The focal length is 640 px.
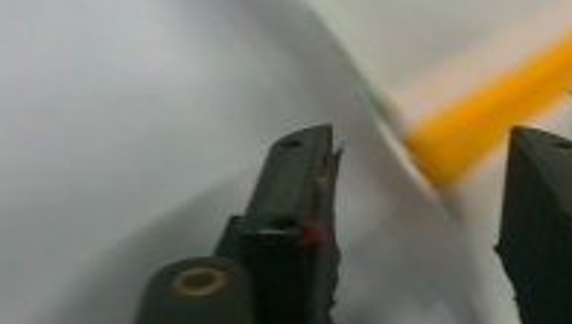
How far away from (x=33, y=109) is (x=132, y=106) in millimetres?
21

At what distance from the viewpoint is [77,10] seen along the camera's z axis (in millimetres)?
161

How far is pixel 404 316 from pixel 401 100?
2.07 inches

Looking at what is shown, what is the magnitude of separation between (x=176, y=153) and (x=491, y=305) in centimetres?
8.0

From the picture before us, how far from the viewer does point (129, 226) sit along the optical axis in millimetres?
142

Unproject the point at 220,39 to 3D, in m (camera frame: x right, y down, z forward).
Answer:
(-0.016, -0.031, 0.164)

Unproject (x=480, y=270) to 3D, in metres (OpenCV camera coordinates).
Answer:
(0.046, 0.025, 0.145)

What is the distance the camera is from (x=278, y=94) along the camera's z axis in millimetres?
161

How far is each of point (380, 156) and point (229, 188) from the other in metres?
0.038

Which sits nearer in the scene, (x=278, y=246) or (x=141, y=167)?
(x=278, y=246)

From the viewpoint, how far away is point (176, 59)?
0.525 feet

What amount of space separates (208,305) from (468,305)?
8.7cm

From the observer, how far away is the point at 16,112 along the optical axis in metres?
0.148

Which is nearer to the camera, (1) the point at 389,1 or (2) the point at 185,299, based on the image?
(2) the point at 185,299

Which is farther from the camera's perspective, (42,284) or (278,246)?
(42,284)

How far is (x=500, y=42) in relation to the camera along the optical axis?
17.4 cm

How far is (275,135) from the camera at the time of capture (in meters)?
0.157

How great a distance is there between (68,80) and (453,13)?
0.103m

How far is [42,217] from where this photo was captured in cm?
14.0

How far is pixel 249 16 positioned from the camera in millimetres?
168

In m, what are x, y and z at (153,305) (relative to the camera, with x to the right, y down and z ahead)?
(-0.014, 0.015, 0.070)
